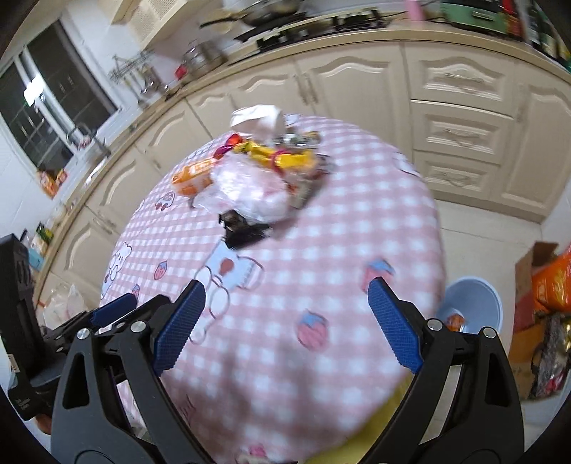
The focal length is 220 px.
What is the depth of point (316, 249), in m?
0.201
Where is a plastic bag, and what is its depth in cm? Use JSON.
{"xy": [248, 189], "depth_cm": 21.4}
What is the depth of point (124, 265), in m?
0.325
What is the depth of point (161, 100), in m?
1.388
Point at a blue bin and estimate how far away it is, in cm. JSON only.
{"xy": [468, 297], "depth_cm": 50.5}
